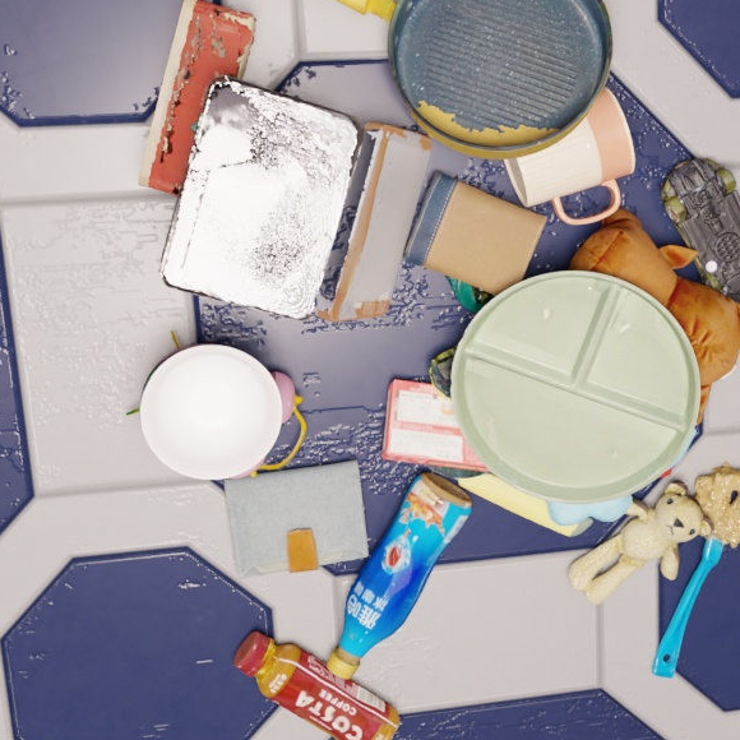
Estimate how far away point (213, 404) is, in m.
0.99
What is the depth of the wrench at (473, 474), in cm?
118.3
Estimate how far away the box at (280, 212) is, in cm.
99.6
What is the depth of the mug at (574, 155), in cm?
109.2
